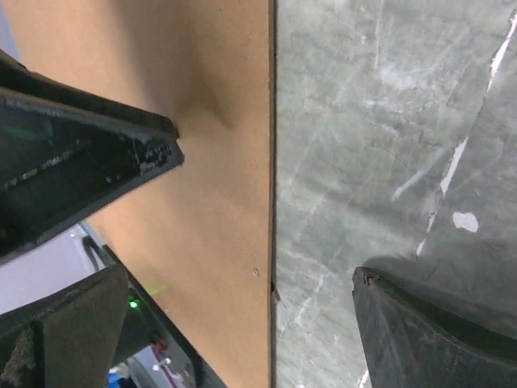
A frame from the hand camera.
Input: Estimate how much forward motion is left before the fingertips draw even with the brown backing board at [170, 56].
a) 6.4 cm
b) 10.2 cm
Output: b) 10.2 cm
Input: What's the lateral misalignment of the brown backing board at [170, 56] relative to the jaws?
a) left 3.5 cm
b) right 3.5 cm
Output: a) left 3.5 cm
